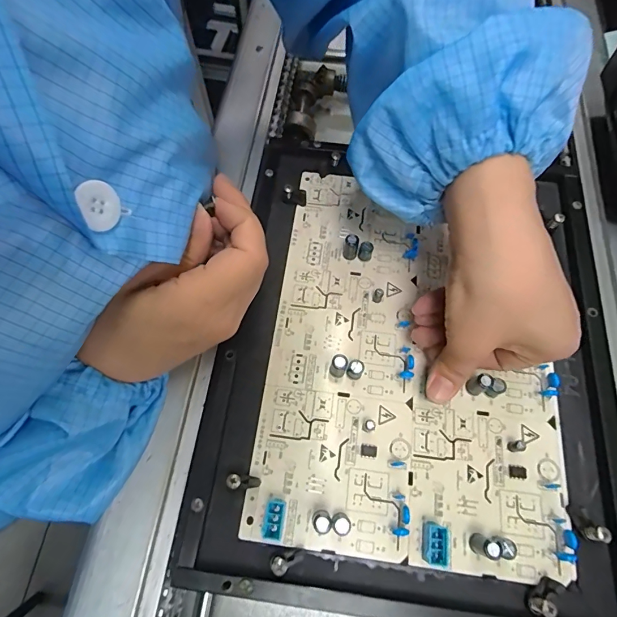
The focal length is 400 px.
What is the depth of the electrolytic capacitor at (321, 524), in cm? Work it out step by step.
Opposite edges: (321, 510), (321, 535)
True size ≈ 1.4 cm
Apparent size = 535 - 510 = 25 px
Distance = focal length · true size / apparent size = 400 · 1.4 / 25 = 22.4 cm
